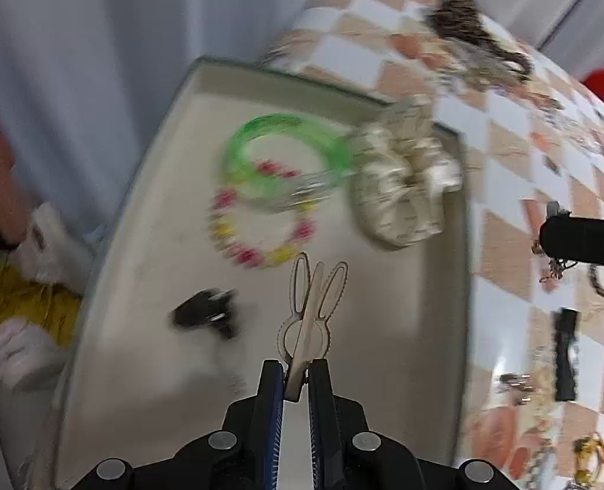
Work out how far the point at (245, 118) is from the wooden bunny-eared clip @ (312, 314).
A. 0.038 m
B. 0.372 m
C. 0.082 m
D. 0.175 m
D
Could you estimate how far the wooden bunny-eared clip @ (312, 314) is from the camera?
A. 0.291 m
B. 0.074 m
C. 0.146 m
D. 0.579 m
C
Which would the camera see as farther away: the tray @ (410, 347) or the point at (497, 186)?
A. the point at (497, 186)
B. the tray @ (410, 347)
A
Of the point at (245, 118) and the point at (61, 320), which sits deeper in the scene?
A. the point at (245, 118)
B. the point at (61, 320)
B
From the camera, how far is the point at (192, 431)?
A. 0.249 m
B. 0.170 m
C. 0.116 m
B
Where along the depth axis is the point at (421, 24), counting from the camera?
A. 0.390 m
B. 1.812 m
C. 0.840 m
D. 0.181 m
A
